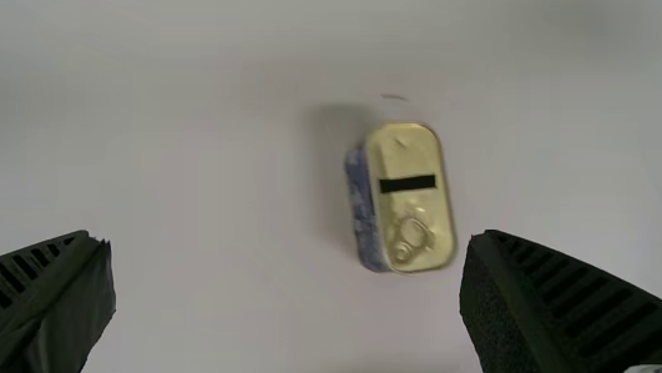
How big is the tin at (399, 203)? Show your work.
Actual size ≈ 9.5 cm
Opposite edges: (388, 124), (410, 272)
Size in pixels = √((410 - 388)² + (272 - 124)²) = 150 px
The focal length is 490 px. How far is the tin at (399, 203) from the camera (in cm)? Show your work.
Depth = focal length × actual size / size in pixels = 490 × 9.5 / 150 = 31.0 cm
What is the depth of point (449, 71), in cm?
40.7
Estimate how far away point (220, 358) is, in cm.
31.1
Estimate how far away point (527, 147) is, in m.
0.42
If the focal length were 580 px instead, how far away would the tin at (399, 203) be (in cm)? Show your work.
Depth = focal length × actual size / size in pixels = 580 × 9.5 / 150 = 36.7 cm
